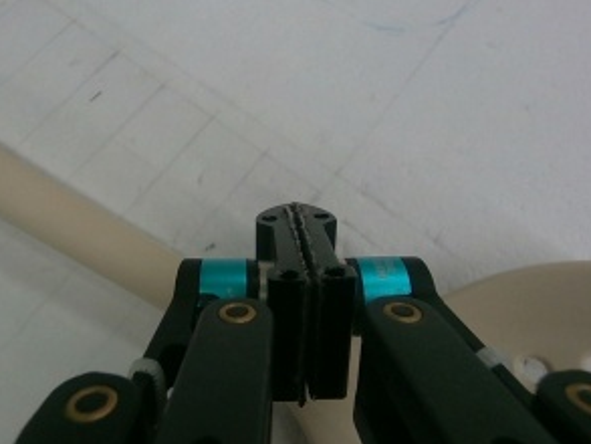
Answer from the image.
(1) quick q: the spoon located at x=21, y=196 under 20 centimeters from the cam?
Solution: yes
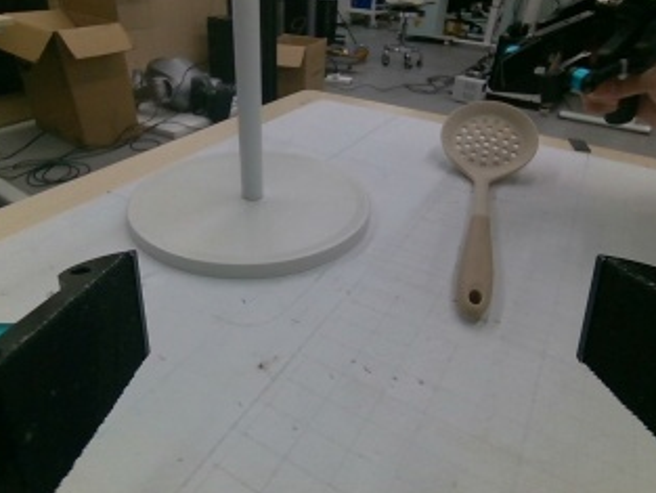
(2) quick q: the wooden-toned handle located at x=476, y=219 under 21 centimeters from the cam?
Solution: no
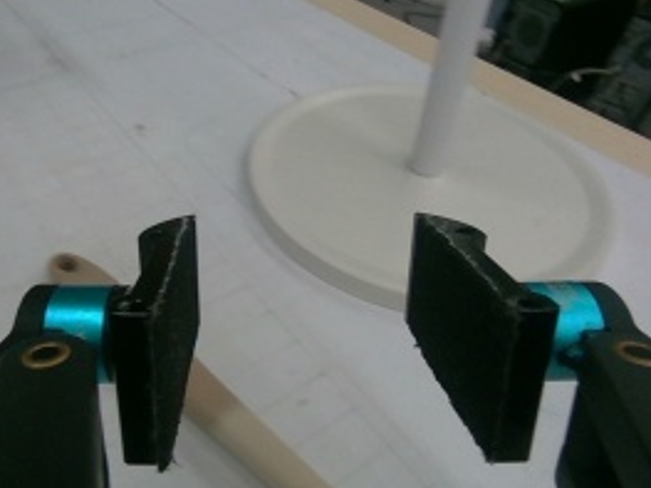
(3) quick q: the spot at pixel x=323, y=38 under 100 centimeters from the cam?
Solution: yes
